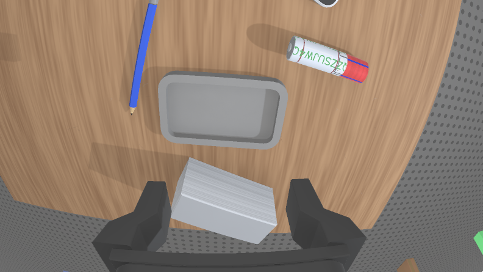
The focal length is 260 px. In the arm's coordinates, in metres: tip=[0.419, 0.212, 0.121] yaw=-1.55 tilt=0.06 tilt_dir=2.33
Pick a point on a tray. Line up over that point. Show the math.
Tray: pixel (222, 109)
Going straight down, the gripper lands at: (232, 97)
Gap right in the image ≈ -0.010 m
Gap up in the image ≈ -0.012 m
Image right, in the arm's axes = (cos(yaw), sin(yaw)) = (cos(-1.55), sin(-1.55)) = (0.021, -1.000)
Image up, in the arm's axes = (-sin(yaw), cos(yaw)) = (1.000, 0.021)
Move = gap right × image right + gap up × image up = -0.010 × (0.021, -1.000) + (-0.012) × (1.000, 0.021) = (-0.012, 0.010) m
Goal = tip + move = (0.419, 0.212) + (-0.012, 0.010) = (0.407, 0.222) m
Distance to move = √((-0.012)² + 0.010²) = 0.016 m
Lined up before moving (within 0.02 m)? 0.016 < 0.02, so yes
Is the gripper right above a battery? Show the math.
Battery: pixel (327, 59)
Going straight down, the gripper lands at: (232, 97)
Gap right in the image ≈ 0.075 m
Gap up in the image ≈ 0.044 m
Image right, in the arm's axes = (cos(yaw), sin(yaw)) = (cos(-1.55), sin(-1.55)) = (0.021, -1.000)
Image up, in the arm's axes = (-sin(yaw), cos(yaw)) = (1.000, 0.021)
Move = gap right × image right + gap up × image up = 0.075 × (0.021, -1.000) + 0.044 × (1.000, 0.021) = (0.046, -0.074) m
Goal = tip + move = (0.419, 0.212) + (0.046, -0.074) = (0.465, 0.138) m
Distance to move = √(0.046² + (-0.074)²) = 0.087 m
Lined up (within 0.02 m)? 0.087 ≥ 0.02, so no
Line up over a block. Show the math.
Block: pixel (224, 203)
Going straight down, the gripper lands at: (232, 97)
Gap right in the image ≈ -0.008 m
Gap up in the image ≈ -0.088 m
Image right, in the arm's axes = (cos(yaw), sin(yaw)) = (cos(-1.55), sin(-1.55)) = (0.021, -1.000)
Image up, in the arm's axes = (-sin(yaw), cos(yaw)) = (1.000, 0.021)
Move = gap right × image right + gap up × image up = -0.008 × (0.021, -1.000) + (-0.088) × (1.000, 0.021) = (-0.088, 0.006) m
Goal = tip + move = (0.419, 0.212) + (-0.088, 0.006) = (0.331, 0.218) m
Distance to move = √((-0.088)² + 0.006²) = 0.088 m
Lined up before moving (within 0.02 m)? 0.088 ≥ 0.02, so no
